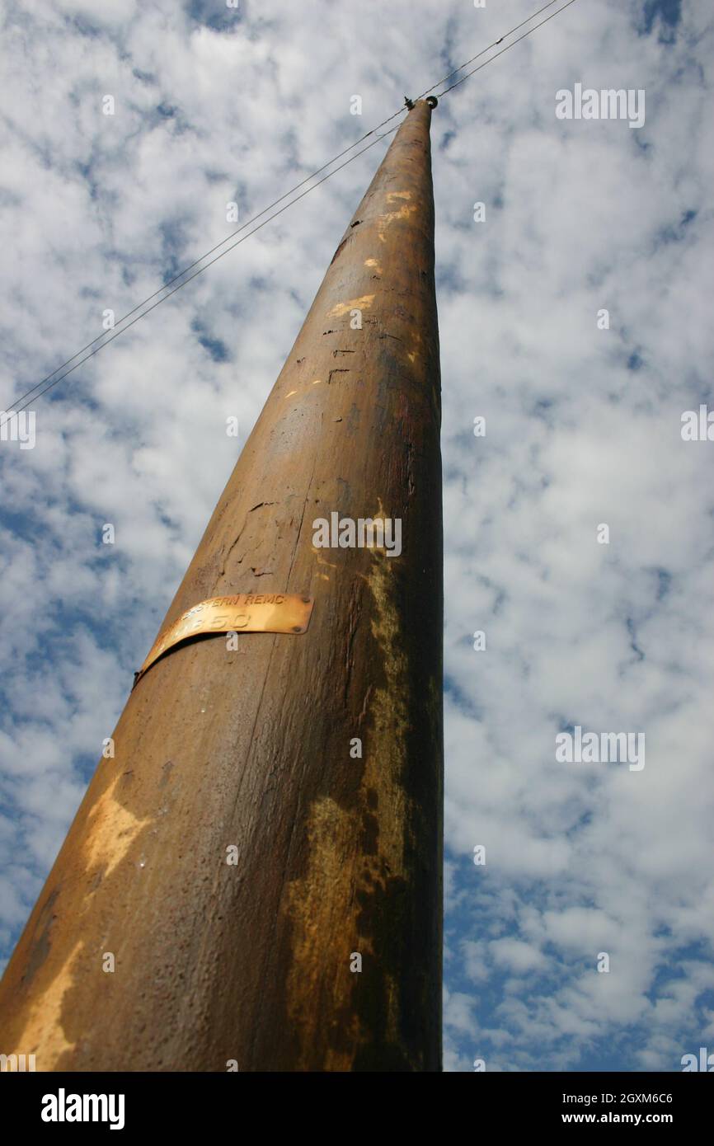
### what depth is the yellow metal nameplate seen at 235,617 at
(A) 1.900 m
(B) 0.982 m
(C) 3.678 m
B

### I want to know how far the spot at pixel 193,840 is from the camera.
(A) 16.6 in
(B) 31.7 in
B

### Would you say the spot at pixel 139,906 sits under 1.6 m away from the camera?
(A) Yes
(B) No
A

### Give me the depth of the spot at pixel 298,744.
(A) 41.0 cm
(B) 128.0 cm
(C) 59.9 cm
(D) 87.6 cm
D

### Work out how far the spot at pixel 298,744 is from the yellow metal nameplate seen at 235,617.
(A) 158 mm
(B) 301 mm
A

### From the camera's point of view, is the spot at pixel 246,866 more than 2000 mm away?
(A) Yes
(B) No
B

